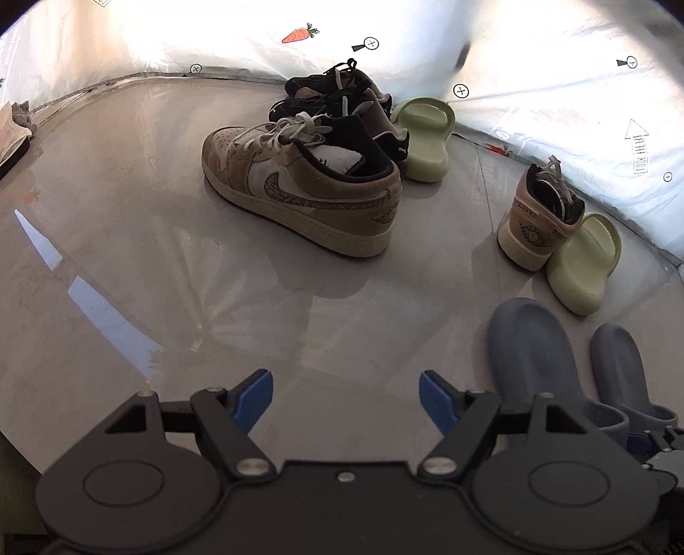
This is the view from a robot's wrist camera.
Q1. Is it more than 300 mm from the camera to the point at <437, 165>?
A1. Yes.

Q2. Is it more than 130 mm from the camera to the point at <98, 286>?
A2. Yes.

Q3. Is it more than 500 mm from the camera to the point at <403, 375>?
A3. No.

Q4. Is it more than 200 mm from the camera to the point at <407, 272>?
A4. Yes.

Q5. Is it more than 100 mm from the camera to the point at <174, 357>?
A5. Yes.

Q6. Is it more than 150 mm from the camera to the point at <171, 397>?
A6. Yes.

